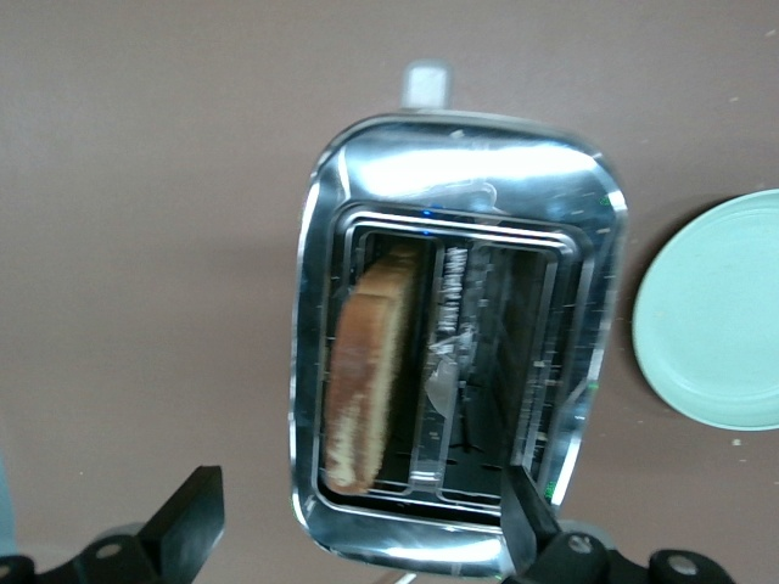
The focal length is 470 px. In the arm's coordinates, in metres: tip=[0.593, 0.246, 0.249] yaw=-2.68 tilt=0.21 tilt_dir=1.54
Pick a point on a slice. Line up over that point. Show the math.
Slice: pixel (366, 361)
Going straight down, the gripper lands at: (377, 419)
Error right in the picture ≈ -0.002 m
Error up in the picture ≈ 0.029 m
Picture right, in the arm's axes = (cos(yaw), sin(yaw)) = (cos(-2.68), sin(-2.68)) = (-0.895, -0.445)
Picture up, in the arm's axes = (-sin(yaw), cos(yaw)) = (0.445, -0.895)
Move = error right * picture right + error up * picture up = -0.002 * (-0.895, -0.445) + 0.029 * (0.445, -0.895) = (0.015, -0.025) m
Target = tip + move = (0.593, 0.246) + (0.015, -0.025) = (0.608, 0.221) m
Distance to move = sqrt(0.015^2 + (-0.025)^2) = 0.029 m
Already lined up (within 0.02 m)? 0.029 >= 0.02, so no
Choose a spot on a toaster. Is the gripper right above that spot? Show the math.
Toaster: pixel (509, 209)
Going straight down, the gripper lands at: (377, 419)
Error right in the picture ≈ 0.056 m
Error up in the picture ≈ 0.084 m
Picture right, in the arm's axes = (cos(yaw), sin(yaw)) = (cos(-2.68), sin(-2.68)) = (-0.895, -0.445)
Picture up, in the arm's axes = (-sin(yaw), cos(yaw)) = (0.445, -0.895)
Move = error right * picture right + error up * picture up = 0.056 * (-0.895, -0.445) + 0.084 * (0.445, -0.895) = (-0.013, -0.100) m
Target = tip + move = (0.593, 0.246) + (-0.013, -0.100) = (0.580, 0.146) m
Distance to move = sqrt((-0.013)^2 + (-0.100)^2) = 0.101 m
Lined up (within 0.02 m)? 0.101 >= 0.02, so no
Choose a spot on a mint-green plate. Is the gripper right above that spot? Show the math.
Mint-green plate: pixel (707, 304)
Going straight down, the gripper lands at: (377, 419)
Error right in the picture ≈ 0.246 m
Error up in the picture ≈ -0.011 m, ignoring height (the point only appears above the landing spot because of the viewpoint)
Picture right, in the arm's axes = (cos(yaw), sin(yaw)) = (cos(-2.68), sin(-2.68)) = (-0.895, -0.445)
Picture up, in the arm's axes = (-sin(yaw), cos(yaw)) = (0.445, -0.895)
Move = error right * picture right + error up * picture up = 0.246 * (-0.895, -0.445) + (-0.011) * (0.445, -0.895) = (-0.225, -0.100) m
Target = tip + move = (0.593, 0.246) + (-0.225, -0.100) = (0.368, 0.146) m
Distance to move = sqrt((-0.225)^2 + (-0.100)^2) = 0.246 m
Lined up (within 0.02 m)? 0.246 >= 0.02, so no
